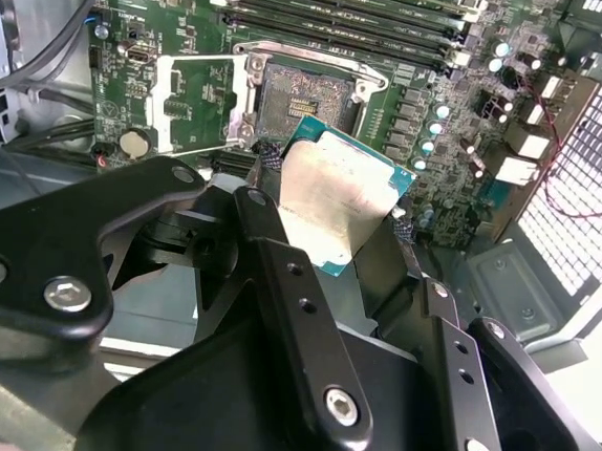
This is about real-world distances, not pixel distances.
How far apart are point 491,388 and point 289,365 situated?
63 millimetres

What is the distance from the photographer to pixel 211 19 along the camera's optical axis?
25.6cm

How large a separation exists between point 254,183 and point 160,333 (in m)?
0.118

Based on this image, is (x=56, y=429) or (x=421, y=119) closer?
(x=56, y=429)

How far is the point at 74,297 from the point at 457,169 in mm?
296

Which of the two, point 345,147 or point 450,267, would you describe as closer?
point 345,147

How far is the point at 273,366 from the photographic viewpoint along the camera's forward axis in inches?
2.75

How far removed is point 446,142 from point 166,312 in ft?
0.722

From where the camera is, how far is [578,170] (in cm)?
24.6

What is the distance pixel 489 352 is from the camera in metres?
0.105

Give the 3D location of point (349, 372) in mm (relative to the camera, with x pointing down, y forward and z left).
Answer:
(24, 69, -8)

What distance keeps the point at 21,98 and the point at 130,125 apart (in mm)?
86

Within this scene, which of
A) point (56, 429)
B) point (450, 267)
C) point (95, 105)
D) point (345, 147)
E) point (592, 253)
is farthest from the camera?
point (450, 267)

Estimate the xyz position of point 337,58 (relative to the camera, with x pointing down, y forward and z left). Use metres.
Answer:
(-0.107, 0.266, -0.023)

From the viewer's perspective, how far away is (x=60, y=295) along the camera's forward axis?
0.060m

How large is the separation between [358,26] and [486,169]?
13.8 cm

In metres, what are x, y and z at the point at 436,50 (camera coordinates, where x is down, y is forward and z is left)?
(-0.109, 0.261, -0.085)

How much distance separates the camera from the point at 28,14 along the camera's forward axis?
0.269 metres

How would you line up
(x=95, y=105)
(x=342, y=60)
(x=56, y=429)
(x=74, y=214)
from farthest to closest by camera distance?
1. (x=95, y=105)
2. (x=342, y=60)
3. (x=74, y=214)
4. (x=56, y=429)

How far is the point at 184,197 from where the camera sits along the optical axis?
0.323ft

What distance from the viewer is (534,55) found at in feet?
0.869

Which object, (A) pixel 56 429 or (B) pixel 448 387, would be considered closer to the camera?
(A) pixel 56 429

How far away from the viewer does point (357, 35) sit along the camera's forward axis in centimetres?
25.8
